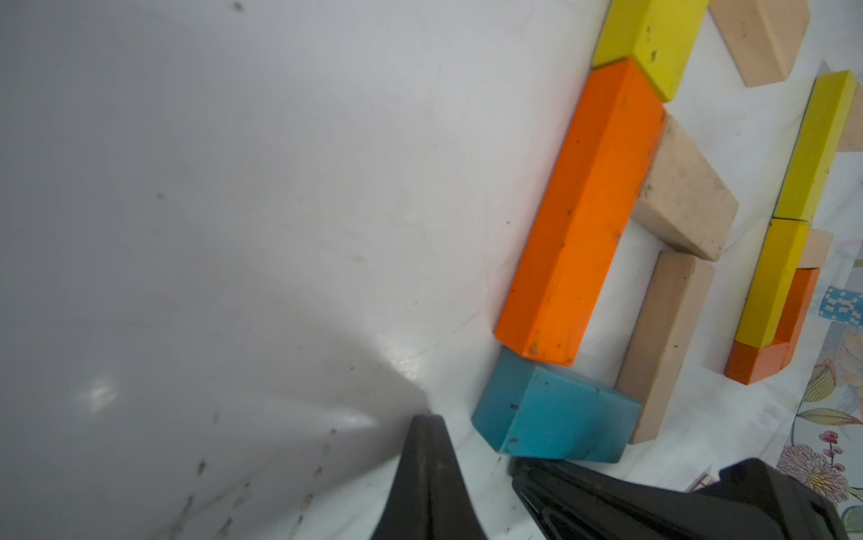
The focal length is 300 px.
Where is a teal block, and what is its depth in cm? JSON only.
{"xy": [555, 420], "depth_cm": 10.7}
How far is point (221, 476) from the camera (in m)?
0.07
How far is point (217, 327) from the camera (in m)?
0.06
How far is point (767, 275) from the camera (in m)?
0.22
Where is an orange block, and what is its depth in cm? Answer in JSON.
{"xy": [584, 219], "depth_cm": 9.2}
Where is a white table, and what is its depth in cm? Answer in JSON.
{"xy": [233, 233], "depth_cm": 6.1}
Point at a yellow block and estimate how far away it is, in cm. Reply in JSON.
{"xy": [650, 41], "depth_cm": 8.8}
